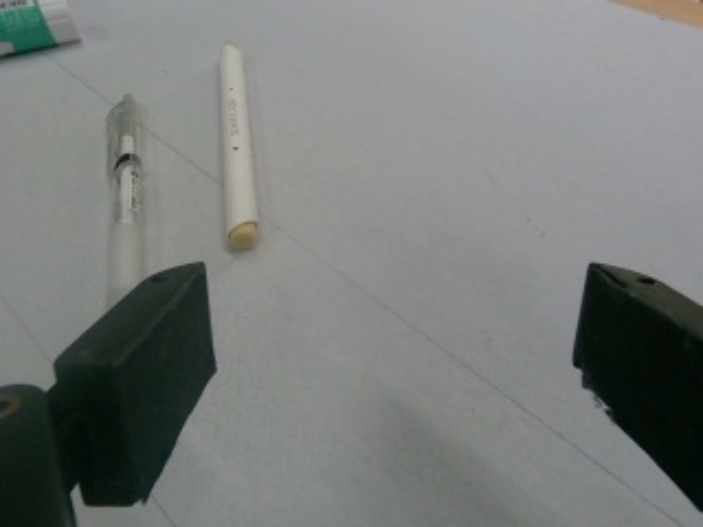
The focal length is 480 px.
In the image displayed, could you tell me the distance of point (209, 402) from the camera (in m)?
0.150

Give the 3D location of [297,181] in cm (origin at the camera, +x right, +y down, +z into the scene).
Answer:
(-2.4, -3.7, 21.3)

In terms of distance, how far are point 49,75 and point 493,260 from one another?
26.0 centimetres

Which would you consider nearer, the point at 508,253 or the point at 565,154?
the point at 508,253

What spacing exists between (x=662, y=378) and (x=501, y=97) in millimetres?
214

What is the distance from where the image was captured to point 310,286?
0.586 feet

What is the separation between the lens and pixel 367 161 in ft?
0.730

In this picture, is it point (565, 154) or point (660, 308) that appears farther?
point (565, 154)

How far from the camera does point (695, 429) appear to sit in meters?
0.069

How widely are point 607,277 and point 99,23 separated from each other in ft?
1.116

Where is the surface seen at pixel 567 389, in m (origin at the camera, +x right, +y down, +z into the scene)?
(0.071, 0.041, 0.156)

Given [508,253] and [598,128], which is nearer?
[508,253]

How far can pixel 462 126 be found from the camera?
24.0 cm

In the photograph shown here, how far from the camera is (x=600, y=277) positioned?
0.088 meters

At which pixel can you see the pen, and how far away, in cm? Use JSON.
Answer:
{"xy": [124, 192], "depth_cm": 19.5}

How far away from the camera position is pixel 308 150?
8.94 inches

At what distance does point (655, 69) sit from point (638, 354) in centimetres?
27.0

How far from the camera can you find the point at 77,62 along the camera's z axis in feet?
0.899
